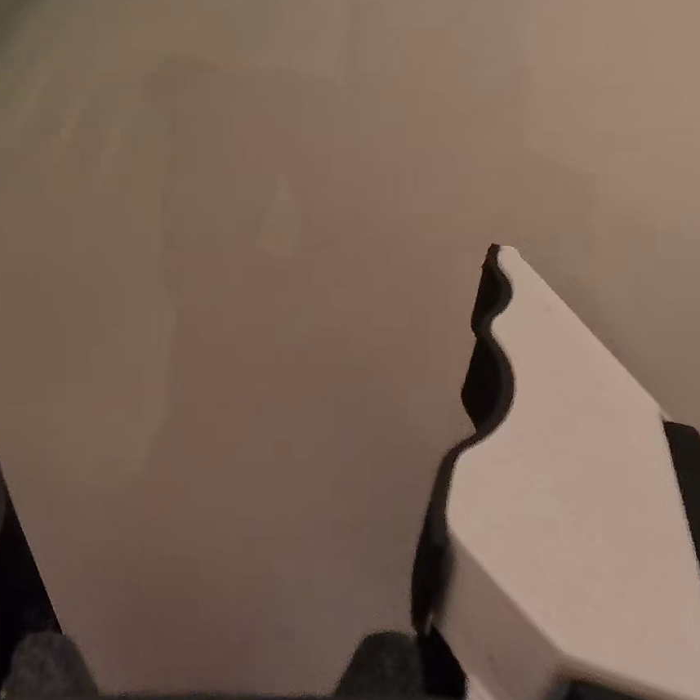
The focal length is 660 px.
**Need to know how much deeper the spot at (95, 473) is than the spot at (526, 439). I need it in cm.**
11.9

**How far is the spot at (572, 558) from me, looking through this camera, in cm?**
7.6

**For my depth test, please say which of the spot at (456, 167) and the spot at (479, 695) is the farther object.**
spot at (456, 167)

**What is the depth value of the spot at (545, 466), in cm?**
8.6

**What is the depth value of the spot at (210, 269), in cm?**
20.7

